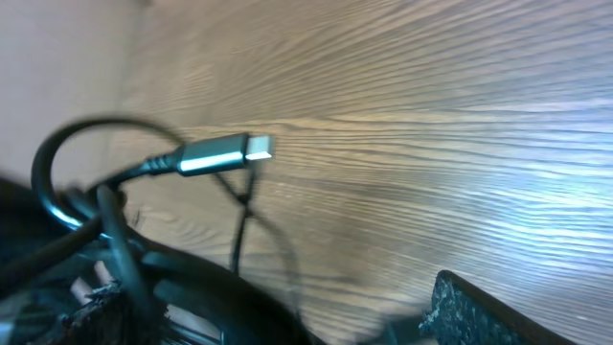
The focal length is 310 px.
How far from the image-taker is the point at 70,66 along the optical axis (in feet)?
2.627

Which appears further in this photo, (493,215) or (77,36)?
(77,36)

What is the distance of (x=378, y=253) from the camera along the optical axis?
0.283 m

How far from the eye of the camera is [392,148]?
296 mm

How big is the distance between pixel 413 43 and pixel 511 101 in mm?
111

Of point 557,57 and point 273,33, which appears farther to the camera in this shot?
point 273,33

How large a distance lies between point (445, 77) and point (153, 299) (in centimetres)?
28.1

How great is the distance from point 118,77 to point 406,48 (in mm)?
875

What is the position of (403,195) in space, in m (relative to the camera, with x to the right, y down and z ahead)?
(0.090, 0.023, 0.279)

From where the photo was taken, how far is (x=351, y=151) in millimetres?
326

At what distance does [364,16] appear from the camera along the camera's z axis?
352 millimetres

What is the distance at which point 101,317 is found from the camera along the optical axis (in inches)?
2.48

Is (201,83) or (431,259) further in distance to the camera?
(201,83)

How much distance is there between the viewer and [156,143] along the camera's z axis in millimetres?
652

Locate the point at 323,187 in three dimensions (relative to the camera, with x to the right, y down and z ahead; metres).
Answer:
(0.021, 0.018, 0.340)

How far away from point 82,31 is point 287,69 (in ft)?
2.382

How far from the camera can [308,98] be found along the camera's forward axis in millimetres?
383

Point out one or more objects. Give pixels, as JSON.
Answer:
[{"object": "silver-tipped plug", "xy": [225, 153]}]
